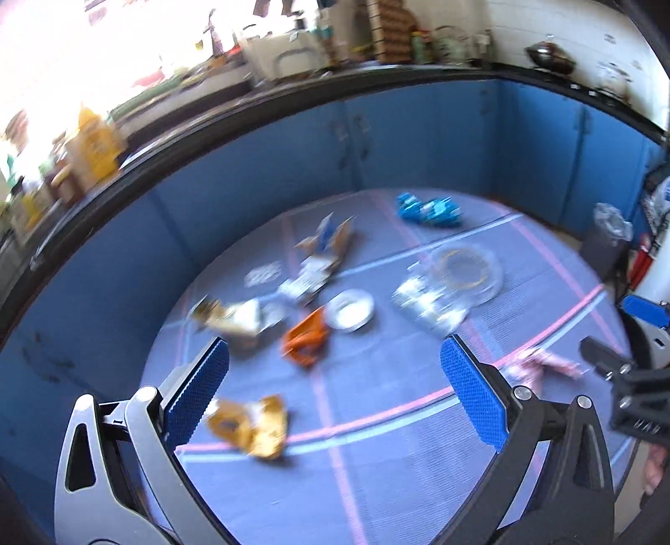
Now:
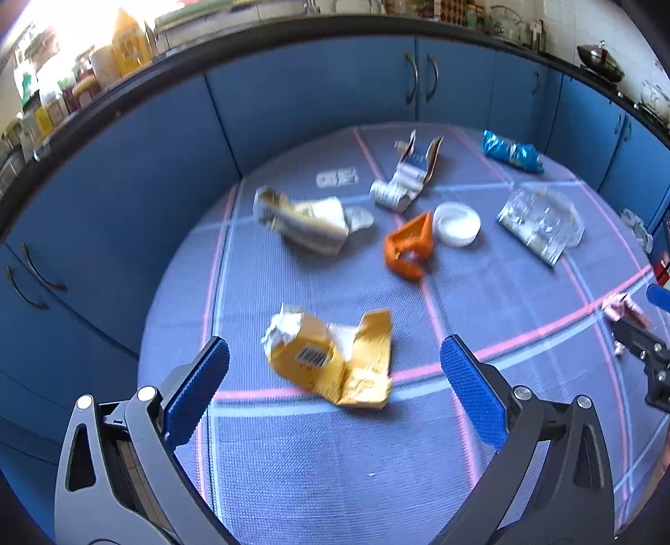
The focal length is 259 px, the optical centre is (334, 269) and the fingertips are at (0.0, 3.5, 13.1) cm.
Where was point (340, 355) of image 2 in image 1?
[249, 424]
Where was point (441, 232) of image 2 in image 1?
[334, 322]
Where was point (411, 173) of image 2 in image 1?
[316, 266]
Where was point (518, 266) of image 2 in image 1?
[408, 341]
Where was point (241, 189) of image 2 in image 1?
[194, 290]
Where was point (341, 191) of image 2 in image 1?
[264, 288]
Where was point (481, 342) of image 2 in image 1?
[358, 414]
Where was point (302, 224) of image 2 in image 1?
[225, 329]
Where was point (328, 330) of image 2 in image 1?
[243, 407]
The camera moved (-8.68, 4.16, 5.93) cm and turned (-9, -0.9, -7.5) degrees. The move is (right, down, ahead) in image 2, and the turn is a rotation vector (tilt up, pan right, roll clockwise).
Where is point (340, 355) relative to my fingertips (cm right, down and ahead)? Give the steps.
Match in image 1: (249, 424)
Lens distortion: too large to triangulate
Estimated depth ≈ 13.7 cm
Right of the camera ≈ 0.3 cm
Down from the camera ≈ 4.7 cm
Offset = (right, down, depth) - fingertips = (0.3, 4.7, 13.7) - (0.0, 3.5, 13.1) = (0.3, 1.2, 0.6) cm
Is that point where the fingertips would close? maybe
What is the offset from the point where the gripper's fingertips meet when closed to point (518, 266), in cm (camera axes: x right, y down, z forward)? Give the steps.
Match in image 1: (408, 341)
Lens distortion: too large to triangulate
Estimated depth ≈ 17.3 cm
Right of the camera ≈ 15.1 cm
Down from the camera ≈ -0.3 cm
Offset = (right, down, depth) - fingertips = (15.1, -0.3, 17.3) - (0.0, 3.5, 13.1) = (15.1, -3.8, 4.2) cm
Is that point where the fingertips would close? no
